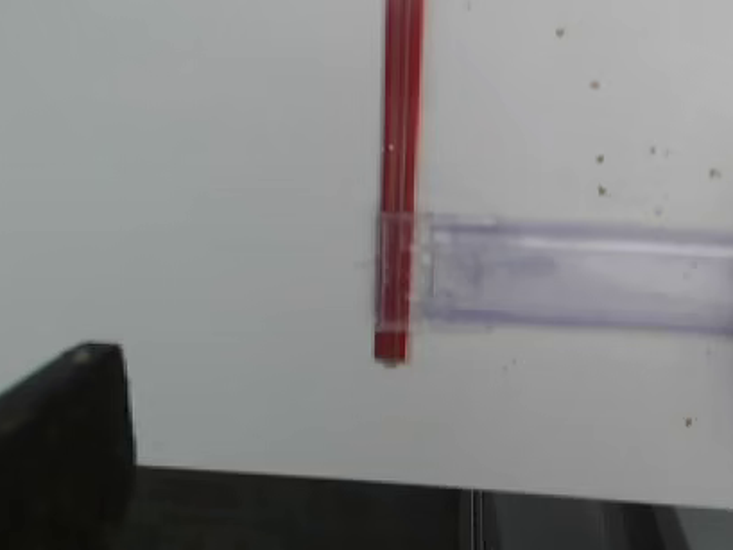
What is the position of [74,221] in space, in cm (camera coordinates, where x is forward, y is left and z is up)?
(28.6, 9.2, 1.7)

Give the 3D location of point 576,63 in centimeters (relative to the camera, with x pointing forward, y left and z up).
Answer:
(24.7, -6.1, 6.1)

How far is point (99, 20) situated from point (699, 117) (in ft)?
0.586

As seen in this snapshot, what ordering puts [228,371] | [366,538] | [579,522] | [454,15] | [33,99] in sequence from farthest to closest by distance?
1. [366,538]
2. [579,522]
3. [228,371]
4. [33,99]
5. [454,15]

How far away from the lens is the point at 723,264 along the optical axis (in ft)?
0.866

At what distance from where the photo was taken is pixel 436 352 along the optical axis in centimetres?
28.8

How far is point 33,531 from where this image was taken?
0.332 feet

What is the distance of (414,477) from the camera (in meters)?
0.306

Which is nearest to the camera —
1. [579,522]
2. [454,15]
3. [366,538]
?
[454,15]

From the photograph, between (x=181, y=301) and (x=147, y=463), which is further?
(x=147, y=463)

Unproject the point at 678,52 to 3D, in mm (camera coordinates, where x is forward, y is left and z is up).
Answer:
(242, -89, 64)

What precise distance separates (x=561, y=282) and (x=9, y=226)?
17.5 cm

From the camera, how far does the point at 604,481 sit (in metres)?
0.298

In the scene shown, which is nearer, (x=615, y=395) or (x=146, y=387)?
(x=615, y=395)

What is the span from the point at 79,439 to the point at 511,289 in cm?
18.5

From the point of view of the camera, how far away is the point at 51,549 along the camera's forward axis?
10.5 centimetres

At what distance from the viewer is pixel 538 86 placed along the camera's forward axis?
9.89 inches

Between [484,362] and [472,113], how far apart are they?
0.083 m

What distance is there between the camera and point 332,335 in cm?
29.0

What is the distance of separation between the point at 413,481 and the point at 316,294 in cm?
7.5

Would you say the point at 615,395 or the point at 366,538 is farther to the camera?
the point at 366,538

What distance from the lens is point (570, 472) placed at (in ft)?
0.978

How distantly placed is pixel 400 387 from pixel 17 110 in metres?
0.147
